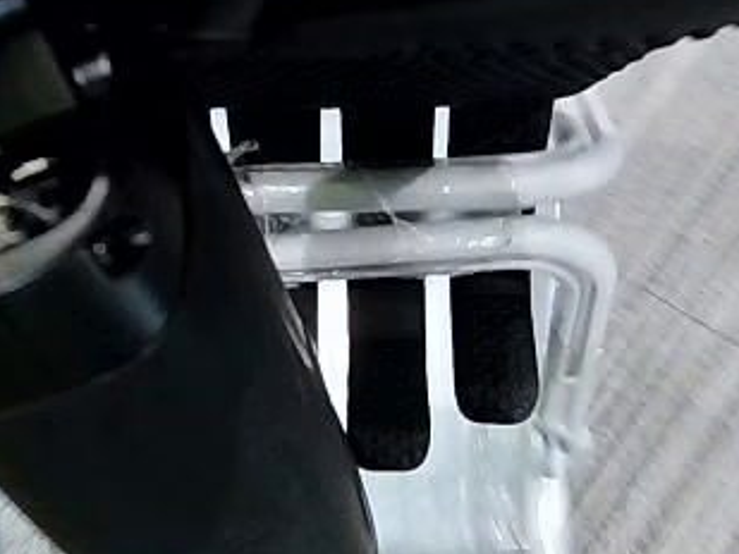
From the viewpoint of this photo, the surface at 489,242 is 107mm away.
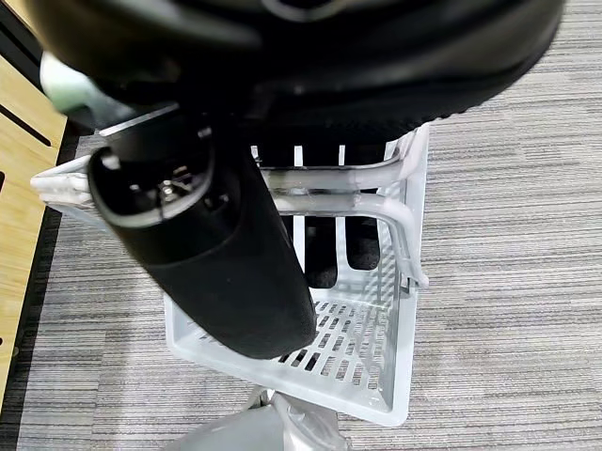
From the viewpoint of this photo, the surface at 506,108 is 729mm away.
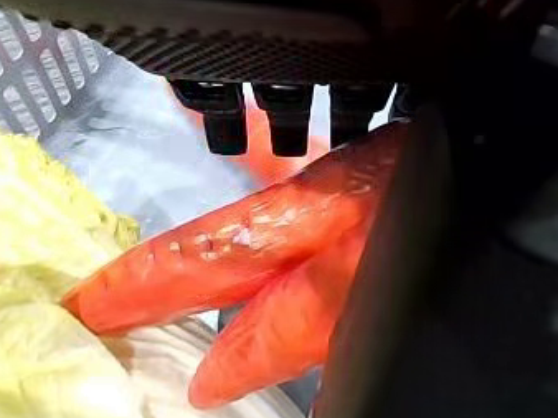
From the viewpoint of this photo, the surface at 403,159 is 66mm away.
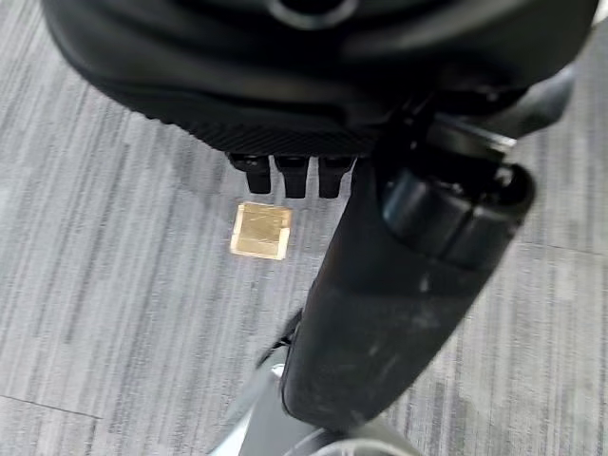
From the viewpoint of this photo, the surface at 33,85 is 686mm away.
